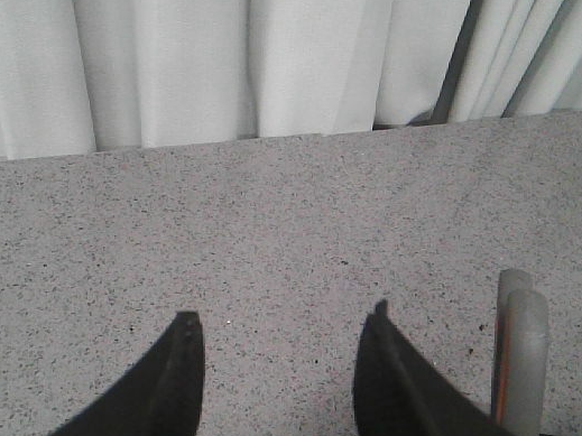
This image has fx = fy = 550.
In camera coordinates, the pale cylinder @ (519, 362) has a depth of 0.168 meters.
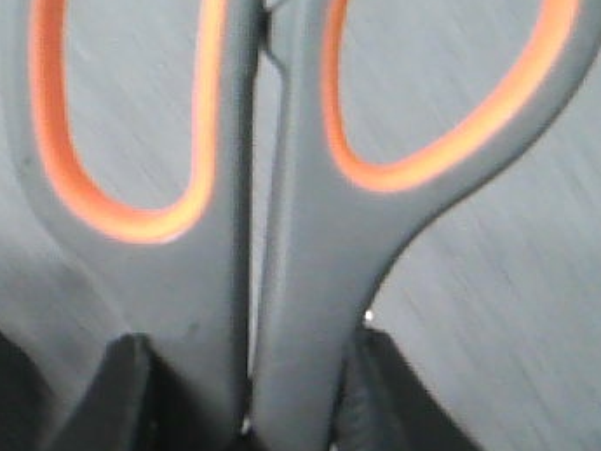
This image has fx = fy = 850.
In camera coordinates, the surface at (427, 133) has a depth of 0.339 meters.
